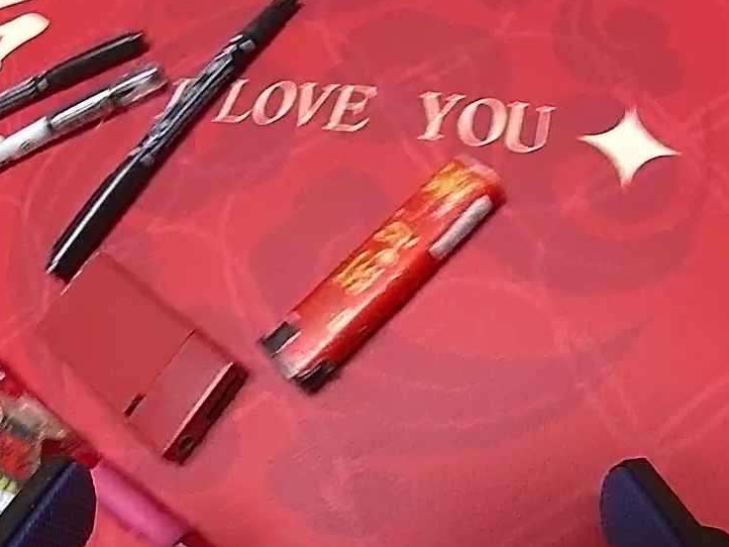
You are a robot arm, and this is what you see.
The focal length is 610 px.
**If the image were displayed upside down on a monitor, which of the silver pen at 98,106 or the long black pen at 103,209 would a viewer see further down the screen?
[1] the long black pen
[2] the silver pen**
2

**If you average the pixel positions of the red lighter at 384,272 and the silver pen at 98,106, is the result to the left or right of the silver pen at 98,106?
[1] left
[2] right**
2

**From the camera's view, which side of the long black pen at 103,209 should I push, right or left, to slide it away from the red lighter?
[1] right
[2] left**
1

